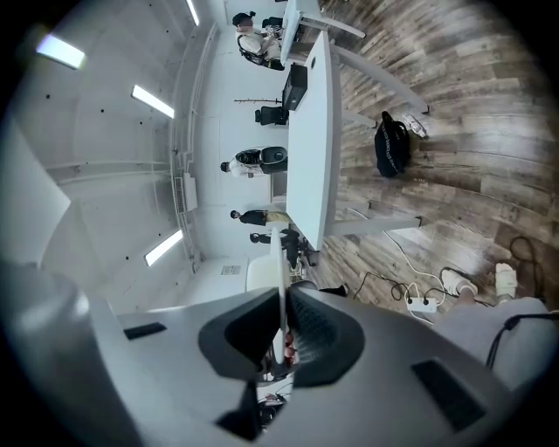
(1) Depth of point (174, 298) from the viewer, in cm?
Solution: 227
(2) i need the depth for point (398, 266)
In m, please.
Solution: 0.74
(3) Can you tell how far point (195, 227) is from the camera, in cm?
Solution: 352
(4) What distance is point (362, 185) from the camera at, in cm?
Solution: 108
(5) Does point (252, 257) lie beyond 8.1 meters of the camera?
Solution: No.
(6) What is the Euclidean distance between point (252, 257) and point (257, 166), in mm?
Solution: 3035
